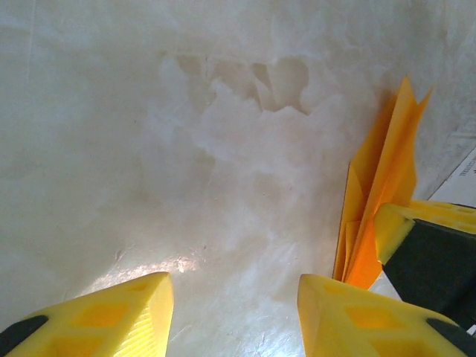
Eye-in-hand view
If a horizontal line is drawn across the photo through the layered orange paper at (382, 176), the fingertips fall below it.
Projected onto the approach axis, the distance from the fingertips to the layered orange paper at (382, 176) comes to 12.1 centimeters.
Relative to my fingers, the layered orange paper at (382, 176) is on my right.
